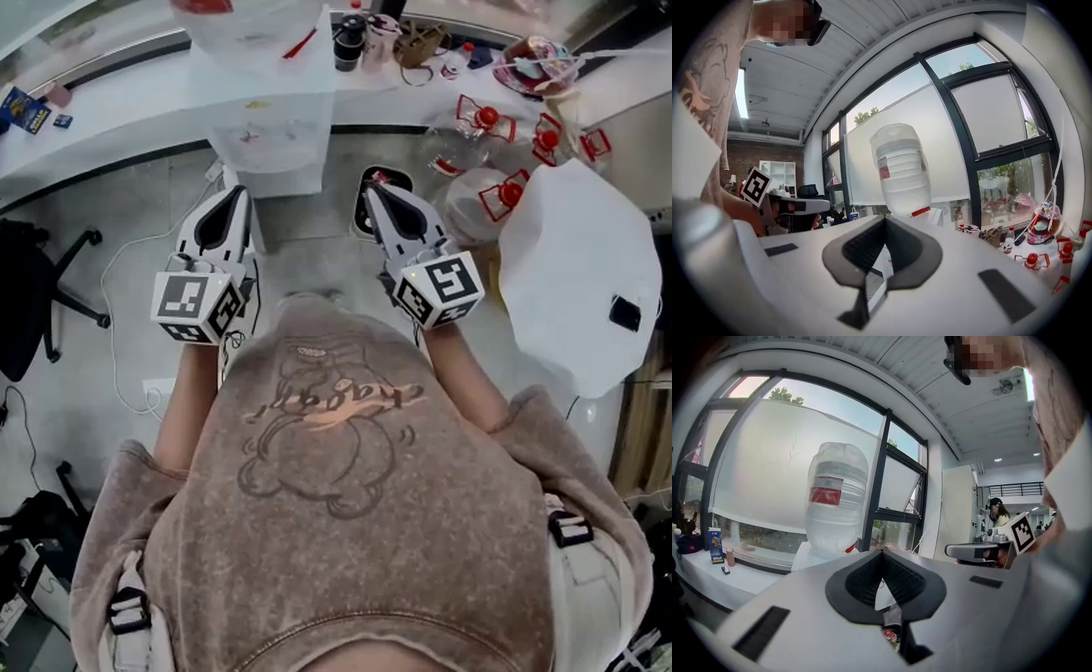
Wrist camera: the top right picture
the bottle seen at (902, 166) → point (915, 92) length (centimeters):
103.2
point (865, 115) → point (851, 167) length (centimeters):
87.5
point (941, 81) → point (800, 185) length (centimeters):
369.2
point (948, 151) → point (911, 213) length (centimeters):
67.1
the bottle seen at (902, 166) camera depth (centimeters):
42.3
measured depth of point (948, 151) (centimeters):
78.6
